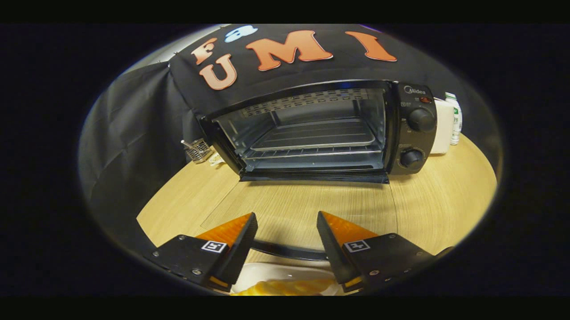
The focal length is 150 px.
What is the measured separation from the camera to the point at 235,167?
11.46 inches

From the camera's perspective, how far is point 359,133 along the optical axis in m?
0.231

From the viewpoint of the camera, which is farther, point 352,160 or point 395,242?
point 352,160

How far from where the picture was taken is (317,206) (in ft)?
0.689

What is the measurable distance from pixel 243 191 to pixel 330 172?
188 millimetres

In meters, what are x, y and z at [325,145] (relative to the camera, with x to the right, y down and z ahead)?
(0.058, -0.038, 0.229)

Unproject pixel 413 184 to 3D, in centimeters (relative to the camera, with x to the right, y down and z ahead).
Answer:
(19.6, 3.3, 16.7)

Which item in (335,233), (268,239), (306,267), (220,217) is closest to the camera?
(335,233)

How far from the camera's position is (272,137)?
0.326m

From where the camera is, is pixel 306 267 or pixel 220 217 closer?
pixel 306 267

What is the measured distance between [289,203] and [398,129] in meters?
0.202

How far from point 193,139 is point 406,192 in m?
1.356

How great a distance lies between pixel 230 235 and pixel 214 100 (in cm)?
104.8

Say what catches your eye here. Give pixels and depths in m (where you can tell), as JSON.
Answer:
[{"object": "black toaster oven", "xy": [311, 129], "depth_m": 0.313}, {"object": "white plate", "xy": [262, 272], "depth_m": 0.137}, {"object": "small wire basket", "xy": [198, 150]}, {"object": "white bottle", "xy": [457, 118]}, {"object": "wooden table", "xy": [441, 200]}]

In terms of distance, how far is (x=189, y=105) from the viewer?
0.895m

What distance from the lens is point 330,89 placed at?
0.150 metres

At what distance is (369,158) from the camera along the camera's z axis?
0.664ft

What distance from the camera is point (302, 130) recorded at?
0.319 metres
